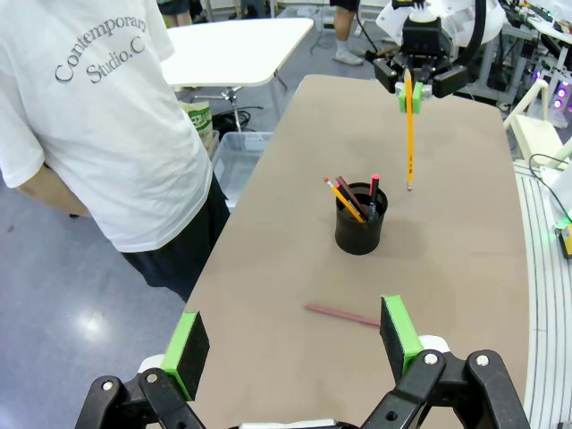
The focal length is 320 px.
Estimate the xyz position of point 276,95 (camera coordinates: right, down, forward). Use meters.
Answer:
(-0.047, -0.523, 1.268)

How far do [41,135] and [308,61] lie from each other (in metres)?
2.766

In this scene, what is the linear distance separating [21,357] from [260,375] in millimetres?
1960

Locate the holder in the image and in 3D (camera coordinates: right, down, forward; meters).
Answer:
(362, 228), at (0.117, 0.010, 0.502)

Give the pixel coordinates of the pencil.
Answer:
[410,134]

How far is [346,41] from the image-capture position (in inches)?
99.42

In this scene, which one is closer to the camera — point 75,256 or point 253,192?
point 253,192

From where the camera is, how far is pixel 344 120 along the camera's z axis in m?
0.783

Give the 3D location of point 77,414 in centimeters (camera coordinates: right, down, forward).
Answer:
(-109.4, 99.8, 121.6)

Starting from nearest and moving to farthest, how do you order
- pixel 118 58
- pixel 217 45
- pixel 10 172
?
pixel 10 172
pixel 118 58
pixel 217 45

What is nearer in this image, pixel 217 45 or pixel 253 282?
pixel 253 282

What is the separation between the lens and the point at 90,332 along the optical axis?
1488 millimetres

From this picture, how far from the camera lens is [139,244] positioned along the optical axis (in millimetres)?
715

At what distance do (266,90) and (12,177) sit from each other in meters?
2.423

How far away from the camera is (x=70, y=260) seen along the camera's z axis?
5.830 feet

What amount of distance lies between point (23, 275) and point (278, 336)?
2.260 metres

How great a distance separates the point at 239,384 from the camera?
454 mm

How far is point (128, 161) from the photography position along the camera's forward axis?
1.840 ft

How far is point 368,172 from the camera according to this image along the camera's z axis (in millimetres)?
671
